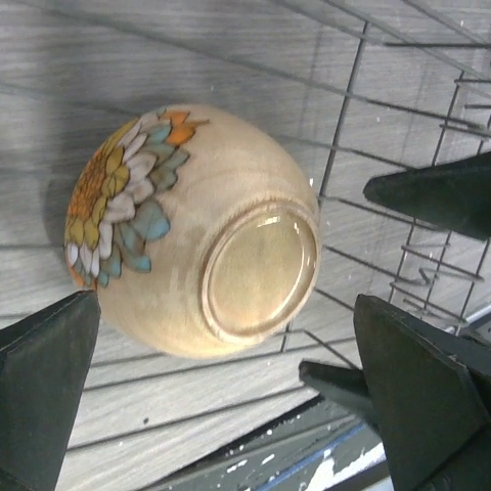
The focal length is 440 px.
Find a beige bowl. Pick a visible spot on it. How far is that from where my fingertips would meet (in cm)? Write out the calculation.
Where the fingertips would meet: at (222, 300), depth ≈ 14.9 cm
Beige bowl: at (191, 237), depth ≈ 14.9 cm
Ahead = object depth - fingertip depth = 14.9 - 14.9 = 0.0 cm
Right of the fingertips ≈ -1.0 cm
Down from the fingertips ≈ -2.1 cm
Total distance = √(ahead² + right² + down²) = √(0.0² + (-1.0)² + (-2.1)²) = 2.3 cm
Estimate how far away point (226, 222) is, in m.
0.151
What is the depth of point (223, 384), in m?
0.306
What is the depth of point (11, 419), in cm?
9.1
